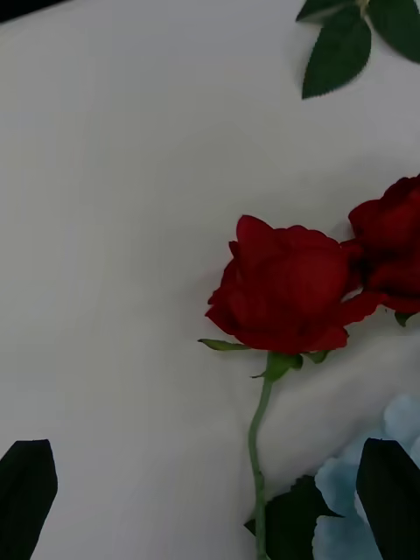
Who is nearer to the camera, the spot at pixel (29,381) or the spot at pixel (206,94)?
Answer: spot at pixel (29,381)
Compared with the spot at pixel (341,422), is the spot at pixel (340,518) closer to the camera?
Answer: Yes.
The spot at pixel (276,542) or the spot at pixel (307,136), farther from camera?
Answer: spot at pixel (307,136)
